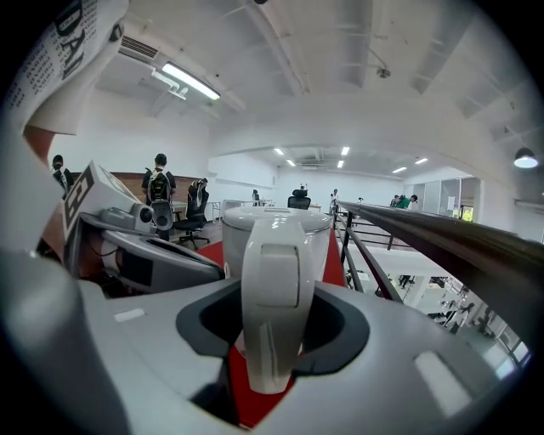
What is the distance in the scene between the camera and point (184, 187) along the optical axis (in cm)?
286.6

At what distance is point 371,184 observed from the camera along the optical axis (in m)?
4.534

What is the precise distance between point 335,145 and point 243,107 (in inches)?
89.19

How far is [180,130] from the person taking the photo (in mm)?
2352

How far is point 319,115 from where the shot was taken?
2.056 m

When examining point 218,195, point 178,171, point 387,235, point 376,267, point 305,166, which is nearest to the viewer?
point 376,267

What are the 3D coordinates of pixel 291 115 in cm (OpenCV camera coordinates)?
(34.3, -212.1, 224.8)

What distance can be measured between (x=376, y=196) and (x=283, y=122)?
15.771ft

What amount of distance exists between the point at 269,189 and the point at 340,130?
4.206 metres

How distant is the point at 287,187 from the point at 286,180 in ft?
0.978

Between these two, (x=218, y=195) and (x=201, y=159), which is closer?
(x=201, y=159)

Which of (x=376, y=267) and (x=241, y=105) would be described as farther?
(x=241, y=105)

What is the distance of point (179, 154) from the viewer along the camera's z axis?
8.263 ft

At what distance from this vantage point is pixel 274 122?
2418mm

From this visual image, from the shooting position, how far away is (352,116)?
1.829m

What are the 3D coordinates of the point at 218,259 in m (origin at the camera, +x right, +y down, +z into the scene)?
(-0.211, 0.163, 0.446)

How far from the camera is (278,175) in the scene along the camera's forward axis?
18.093 feet

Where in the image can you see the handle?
(270, 297)
